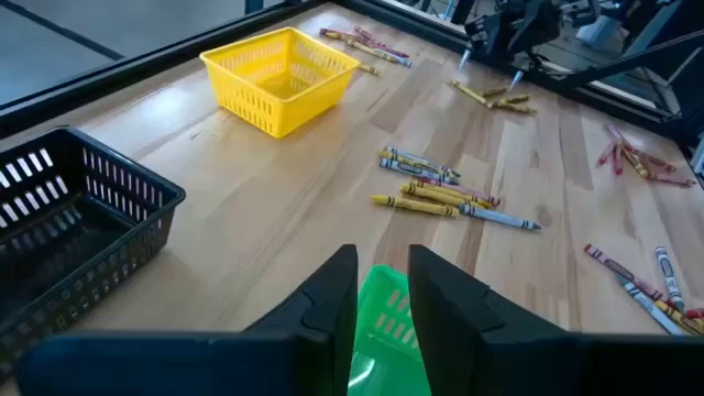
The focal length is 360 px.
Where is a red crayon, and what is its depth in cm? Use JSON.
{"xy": [651, 292], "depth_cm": 34.5}
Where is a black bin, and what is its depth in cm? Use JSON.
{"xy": [89, 205], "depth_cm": 26.9}
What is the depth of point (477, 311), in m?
0.065
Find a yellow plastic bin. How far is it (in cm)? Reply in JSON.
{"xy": [279, 75], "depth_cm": 46.9}
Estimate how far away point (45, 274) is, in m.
0.228
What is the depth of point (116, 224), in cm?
26.4
